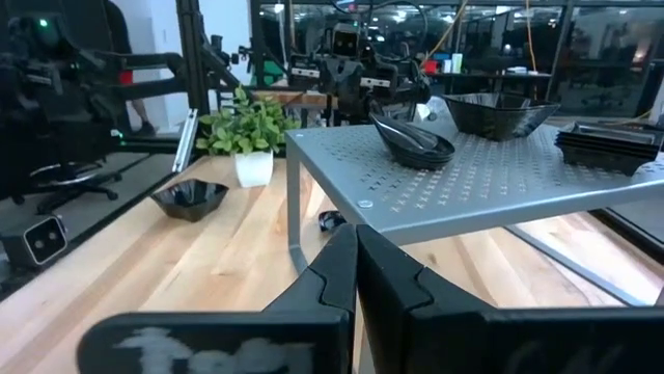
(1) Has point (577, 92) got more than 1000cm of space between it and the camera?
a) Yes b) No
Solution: b)
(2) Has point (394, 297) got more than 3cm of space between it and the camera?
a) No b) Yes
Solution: b)
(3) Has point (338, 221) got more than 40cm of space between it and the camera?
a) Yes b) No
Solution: a)
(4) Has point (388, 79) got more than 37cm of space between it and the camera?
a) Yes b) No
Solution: a)
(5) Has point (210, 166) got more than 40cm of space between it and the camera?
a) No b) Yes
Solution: b)
